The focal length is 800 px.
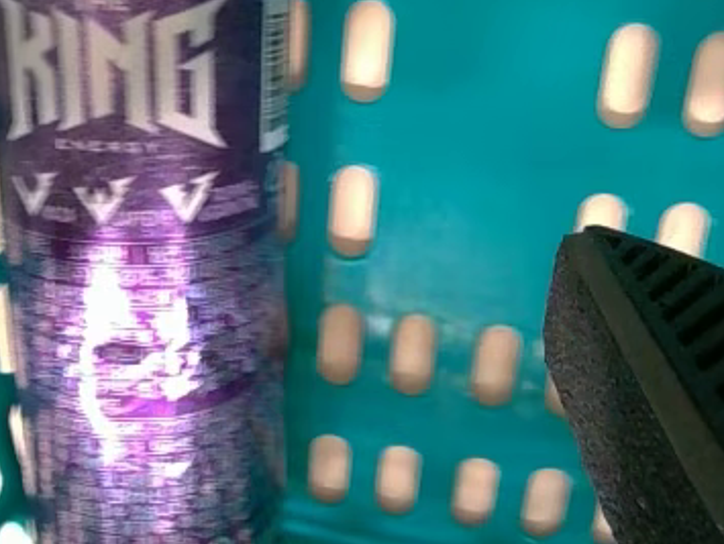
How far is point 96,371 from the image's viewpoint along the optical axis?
0.473 feet

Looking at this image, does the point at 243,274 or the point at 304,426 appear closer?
the point at 243,274

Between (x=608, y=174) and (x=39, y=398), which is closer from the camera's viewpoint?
(x=39, y=398)

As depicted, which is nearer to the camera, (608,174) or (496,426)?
(608,174)

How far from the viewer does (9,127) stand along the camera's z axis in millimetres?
130

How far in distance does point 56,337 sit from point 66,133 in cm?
3.9

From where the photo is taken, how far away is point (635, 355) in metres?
0.092

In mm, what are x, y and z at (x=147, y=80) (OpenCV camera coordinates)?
(-34, -30, 122)

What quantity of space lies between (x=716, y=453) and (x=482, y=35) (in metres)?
0.110

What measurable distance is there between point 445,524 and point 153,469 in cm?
9.1

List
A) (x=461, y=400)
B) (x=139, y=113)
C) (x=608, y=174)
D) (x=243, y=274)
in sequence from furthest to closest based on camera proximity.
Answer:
(x=461, y=400)
(x=608, y=174)
(x=243, y=274)
(x=139, y=113)

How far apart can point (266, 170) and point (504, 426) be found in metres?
0.097

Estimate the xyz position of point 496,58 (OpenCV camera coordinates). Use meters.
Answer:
(0.029, -0.046, 0.168)

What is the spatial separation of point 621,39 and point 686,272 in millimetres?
76

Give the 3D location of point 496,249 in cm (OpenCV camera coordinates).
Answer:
(3.1, -0.5, 18.5)

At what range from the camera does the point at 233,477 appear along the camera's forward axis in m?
0.162

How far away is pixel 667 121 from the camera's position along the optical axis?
170 mm

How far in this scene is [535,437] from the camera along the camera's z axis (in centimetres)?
20.3

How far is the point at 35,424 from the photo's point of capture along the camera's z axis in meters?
0.155

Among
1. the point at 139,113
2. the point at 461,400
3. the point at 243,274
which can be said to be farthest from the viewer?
the point at 461,400

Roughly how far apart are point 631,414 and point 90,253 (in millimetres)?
89

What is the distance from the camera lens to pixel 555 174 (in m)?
0.177

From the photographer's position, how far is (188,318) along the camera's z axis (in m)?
0.142
